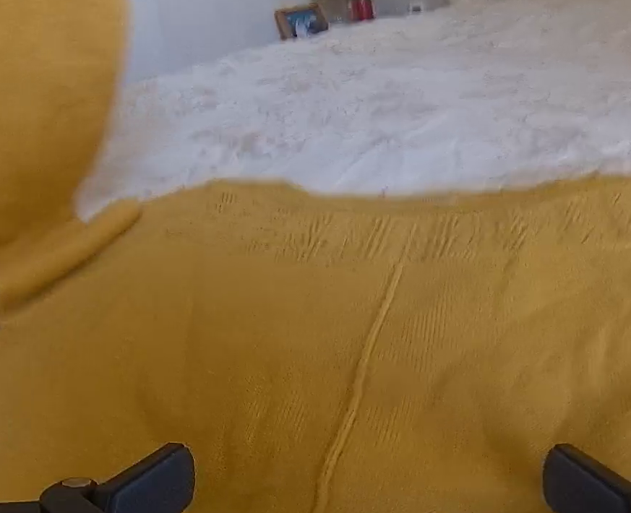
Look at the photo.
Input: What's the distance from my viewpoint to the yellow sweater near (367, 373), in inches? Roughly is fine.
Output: 7 in or so.
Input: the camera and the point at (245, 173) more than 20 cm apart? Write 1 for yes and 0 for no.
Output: 1
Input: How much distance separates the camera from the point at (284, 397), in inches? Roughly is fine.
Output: It's roughly 7 in from the lens.
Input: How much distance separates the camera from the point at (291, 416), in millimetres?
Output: 162 mm.
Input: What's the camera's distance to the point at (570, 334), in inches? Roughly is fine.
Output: The point at (570, 334) sits about 7 in away.
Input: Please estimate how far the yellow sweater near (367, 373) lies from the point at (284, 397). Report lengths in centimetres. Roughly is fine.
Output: It's about 3 cm.
